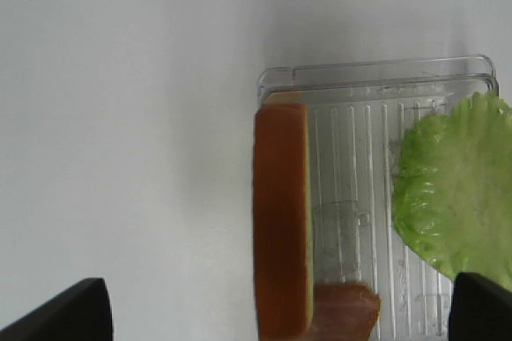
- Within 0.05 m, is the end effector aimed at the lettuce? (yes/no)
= No
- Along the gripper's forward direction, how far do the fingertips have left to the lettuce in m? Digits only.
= 0.139
